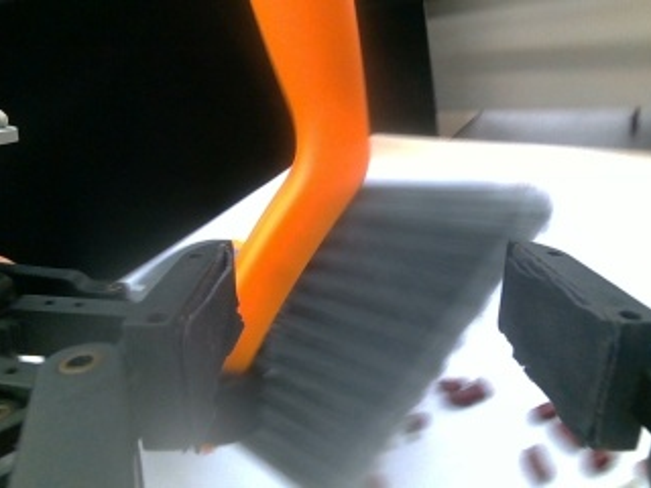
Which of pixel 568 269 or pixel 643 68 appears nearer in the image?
pixel 568 269

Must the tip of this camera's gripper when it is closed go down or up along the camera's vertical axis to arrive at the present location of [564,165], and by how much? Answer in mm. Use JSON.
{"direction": "up", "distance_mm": 82}

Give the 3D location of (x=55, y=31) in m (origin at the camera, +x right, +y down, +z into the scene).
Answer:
(-0.514, -0.406, 0.840)

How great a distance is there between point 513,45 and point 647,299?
4.583 feet

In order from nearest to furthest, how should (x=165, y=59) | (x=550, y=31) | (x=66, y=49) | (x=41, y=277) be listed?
1. (x=41, y=277)
2. (x=66, y=49)
3. (x=165, y=59)
4. (x=550, y=31)

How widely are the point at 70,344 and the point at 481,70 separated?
5.369 ft

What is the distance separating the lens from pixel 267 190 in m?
0.543

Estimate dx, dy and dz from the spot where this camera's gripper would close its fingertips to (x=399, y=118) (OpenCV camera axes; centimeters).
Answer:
(19.8, -35.7, 112.3)

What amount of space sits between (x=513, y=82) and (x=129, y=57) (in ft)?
3.918

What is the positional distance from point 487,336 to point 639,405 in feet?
0.673

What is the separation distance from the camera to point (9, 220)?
34.09 inches

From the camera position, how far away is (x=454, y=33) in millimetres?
1515

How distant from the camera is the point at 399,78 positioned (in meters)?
1.191

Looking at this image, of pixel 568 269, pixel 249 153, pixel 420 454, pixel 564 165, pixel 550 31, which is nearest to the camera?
pixel 568 269

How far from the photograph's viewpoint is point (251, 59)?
42.89 inches

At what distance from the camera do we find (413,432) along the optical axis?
0.230 m

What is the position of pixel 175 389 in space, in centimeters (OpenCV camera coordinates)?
(-2.3, 2.2, 6.7)

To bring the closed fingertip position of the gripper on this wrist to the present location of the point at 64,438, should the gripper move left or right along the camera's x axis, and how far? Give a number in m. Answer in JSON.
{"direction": "left", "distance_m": 0.040}

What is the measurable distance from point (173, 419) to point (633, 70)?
1.528 metres

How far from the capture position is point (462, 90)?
1627 mm

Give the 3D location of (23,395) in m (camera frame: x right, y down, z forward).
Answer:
(-0.078, 0.039, 0.114)

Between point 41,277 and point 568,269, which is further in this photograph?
point 41,277

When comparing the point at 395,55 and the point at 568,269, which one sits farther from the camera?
the point at 395,55

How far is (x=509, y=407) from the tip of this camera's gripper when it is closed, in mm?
161

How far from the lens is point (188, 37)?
3.227ft

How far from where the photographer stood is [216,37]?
1024 millimetres

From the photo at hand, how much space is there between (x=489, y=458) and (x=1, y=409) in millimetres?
195
